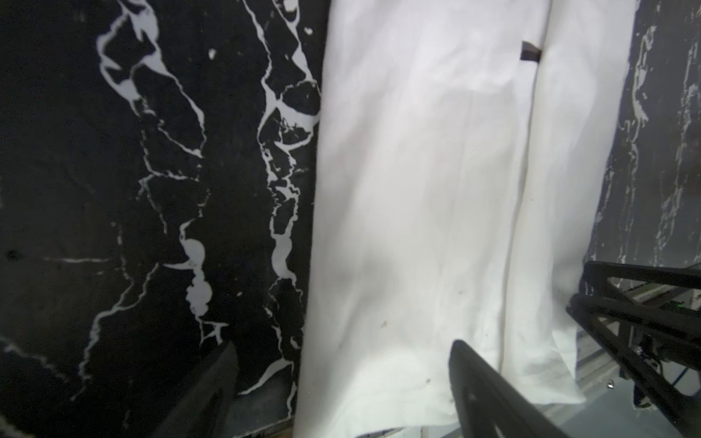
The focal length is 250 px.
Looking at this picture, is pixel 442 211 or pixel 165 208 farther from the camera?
pixel 442 211

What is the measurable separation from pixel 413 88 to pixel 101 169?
0.126m

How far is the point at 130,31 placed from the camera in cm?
7.6

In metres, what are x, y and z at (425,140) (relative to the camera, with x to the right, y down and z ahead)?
(0.038, -0.037, 0.125)

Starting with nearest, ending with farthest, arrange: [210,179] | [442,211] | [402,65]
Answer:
1. [210,179]
2. [402,65]
3. [442,211]

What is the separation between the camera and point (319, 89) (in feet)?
0.343

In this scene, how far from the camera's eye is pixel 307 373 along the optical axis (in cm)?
11.1

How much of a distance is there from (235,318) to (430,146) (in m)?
0.118

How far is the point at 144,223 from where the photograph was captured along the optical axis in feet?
0.280

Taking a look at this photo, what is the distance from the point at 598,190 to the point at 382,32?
0.750ft

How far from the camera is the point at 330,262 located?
11.3cm

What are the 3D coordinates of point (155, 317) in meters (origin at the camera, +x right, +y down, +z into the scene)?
(-0.073, 0.034, 0.091)

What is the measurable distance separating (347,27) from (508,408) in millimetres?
134

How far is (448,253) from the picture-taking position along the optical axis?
0.143 meters

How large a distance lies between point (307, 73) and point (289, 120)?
2.0 cm

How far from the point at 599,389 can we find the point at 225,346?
1.244ft

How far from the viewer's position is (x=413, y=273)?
0.135 meters

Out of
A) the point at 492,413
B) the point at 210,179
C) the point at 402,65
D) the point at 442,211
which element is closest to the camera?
the point at 492,413

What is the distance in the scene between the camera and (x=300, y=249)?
0.112 metres

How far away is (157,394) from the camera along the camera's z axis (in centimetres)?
9.5

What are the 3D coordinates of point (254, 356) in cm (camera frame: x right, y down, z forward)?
(-4.2, 5.7, 10.9)

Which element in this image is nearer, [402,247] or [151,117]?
[151,117]

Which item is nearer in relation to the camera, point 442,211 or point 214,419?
point 214,419
